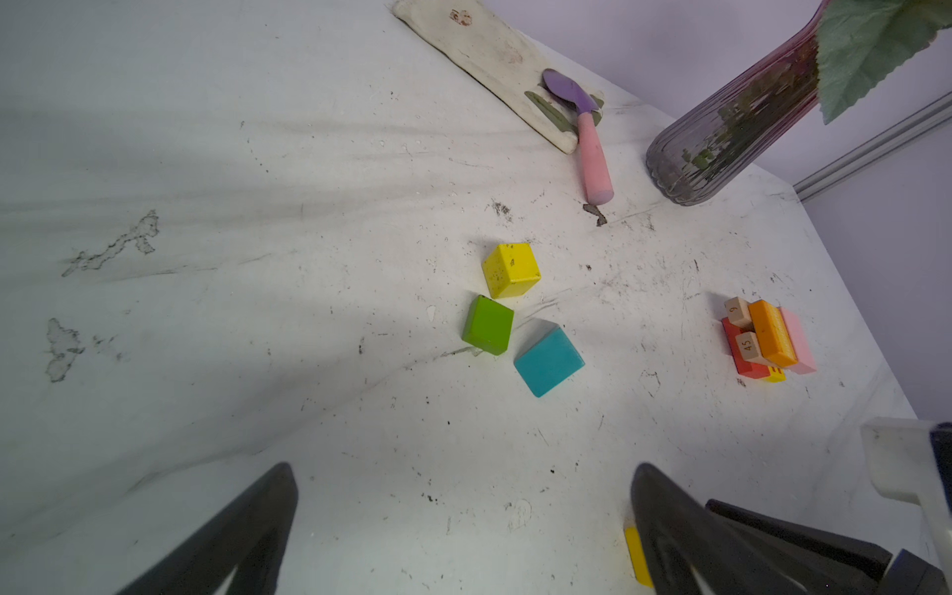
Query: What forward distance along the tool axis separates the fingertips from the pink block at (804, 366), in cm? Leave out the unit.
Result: 20
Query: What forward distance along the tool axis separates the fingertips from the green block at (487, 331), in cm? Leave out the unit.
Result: 13
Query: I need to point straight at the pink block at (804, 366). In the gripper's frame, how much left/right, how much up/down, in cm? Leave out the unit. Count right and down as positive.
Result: (34, 12)
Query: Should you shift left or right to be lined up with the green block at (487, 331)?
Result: right
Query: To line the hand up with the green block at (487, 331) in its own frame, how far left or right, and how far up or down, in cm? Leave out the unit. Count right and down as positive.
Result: (2, 4)
